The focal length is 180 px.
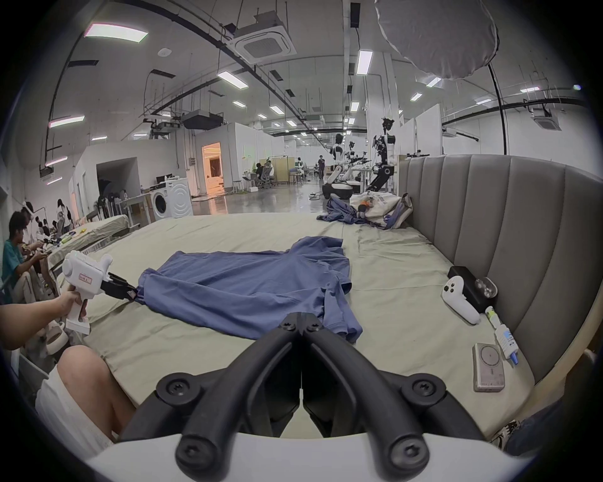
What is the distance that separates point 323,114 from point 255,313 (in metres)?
8.325

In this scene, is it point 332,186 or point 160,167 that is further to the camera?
point 160,167

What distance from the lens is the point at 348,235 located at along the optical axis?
28.39 inches

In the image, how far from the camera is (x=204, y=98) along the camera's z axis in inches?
194.73

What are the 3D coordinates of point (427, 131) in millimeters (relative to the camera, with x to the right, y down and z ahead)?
(1963, -1711, 1982)

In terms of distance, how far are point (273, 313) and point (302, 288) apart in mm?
106

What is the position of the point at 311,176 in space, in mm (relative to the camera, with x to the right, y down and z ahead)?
(388, -2590, 6841)

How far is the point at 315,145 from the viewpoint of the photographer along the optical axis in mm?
6639

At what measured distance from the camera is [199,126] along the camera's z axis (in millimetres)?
5689

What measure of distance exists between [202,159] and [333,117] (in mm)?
5864

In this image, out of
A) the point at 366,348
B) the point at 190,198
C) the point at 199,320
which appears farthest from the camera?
the point at 190,198

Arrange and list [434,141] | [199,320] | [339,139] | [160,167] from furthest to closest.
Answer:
[160,167] > [339,139] > [434,141] > [199,320]

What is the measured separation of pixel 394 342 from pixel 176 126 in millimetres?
9109

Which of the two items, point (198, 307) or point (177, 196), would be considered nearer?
point (198, 307)

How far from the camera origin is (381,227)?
80.5 cm

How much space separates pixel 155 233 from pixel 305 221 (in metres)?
0.978

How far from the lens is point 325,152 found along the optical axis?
6529 mm

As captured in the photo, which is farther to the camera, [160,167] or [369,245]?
[160,167]

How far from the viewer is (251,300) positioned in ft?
1.067

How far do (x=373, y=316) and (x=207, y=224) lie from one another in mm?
1036

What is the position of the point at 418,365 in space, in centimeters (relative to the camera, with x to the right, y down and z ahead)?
(18.4, 19.6, 19.6)

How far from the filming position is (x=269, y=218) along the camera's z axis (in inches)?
40.94

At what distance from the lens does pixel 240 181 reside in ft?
21.538
